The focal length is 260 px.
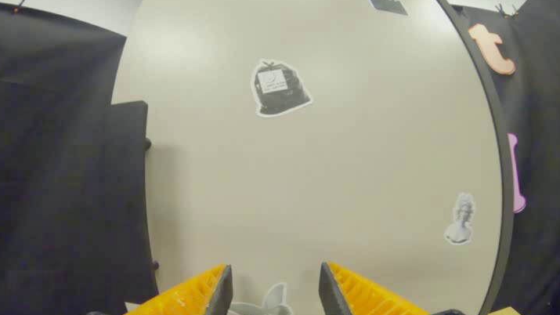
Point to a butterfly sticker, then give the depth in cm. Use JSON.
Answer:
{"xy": [263, 313], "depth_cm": 16.5}

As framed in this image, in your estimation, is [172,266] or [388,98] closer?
[172,266]

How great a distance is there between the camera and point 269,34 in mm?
216

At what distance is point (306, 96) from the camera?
8.00 inches

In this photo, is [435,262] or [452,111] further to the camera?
[452,111]

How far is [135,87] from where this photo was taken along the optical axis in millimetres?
203

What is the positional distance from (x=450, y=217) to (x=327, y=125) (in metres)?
0.149

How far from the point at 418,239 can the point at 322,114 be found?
5.76 inches

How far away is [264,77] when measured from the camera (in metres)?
0.206

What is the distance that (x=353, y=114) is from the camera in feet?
0.661

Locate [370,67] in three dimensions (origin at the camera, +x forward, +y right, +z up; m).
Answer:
(0.212, 0.085, 0.096)

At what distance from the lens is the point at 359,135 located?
198 mm

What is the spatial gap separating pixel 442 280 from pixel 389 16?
0.319 m

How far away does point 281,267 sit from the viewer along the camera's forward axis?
0.174 m

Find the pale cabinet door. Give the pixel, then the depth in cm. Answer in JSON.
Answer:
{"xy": [315, 179], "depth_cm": 19.0}

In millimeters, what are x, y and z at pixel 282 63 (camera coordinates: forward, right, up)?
(209, 3, 94)

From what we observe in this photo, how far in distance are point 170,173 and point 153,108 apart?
0.069 m

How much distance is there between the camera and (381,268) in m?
0.177
